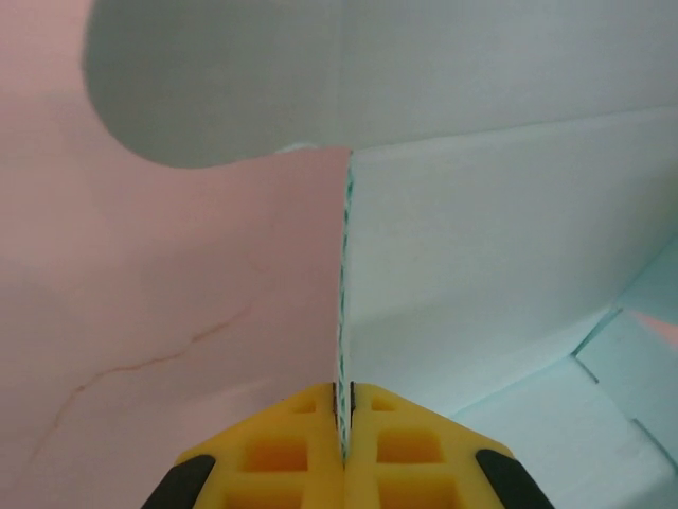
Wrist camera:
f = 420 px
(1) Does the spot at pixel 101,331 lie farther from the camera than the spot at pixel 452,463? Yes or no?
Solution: yes
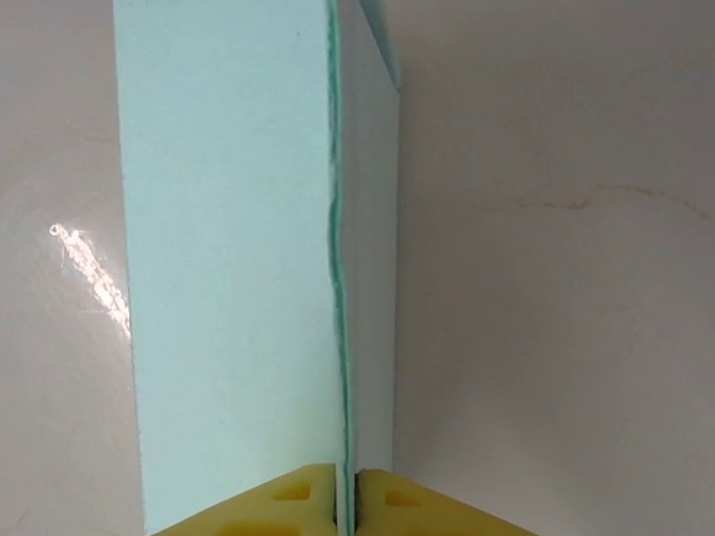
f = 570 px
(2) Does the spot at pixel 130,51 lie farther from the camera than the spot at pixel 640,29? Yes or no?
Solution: no
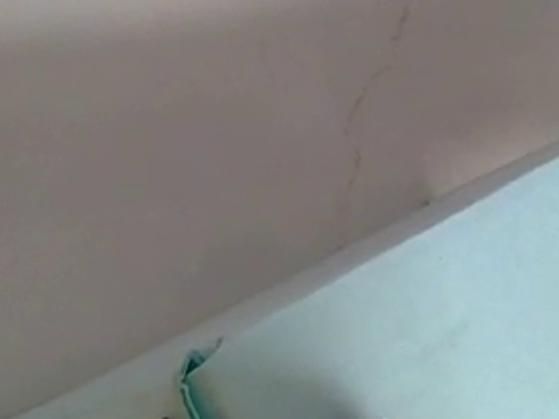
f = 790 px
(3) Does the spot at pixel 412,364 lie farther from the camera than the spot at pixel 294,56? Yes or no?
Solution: no
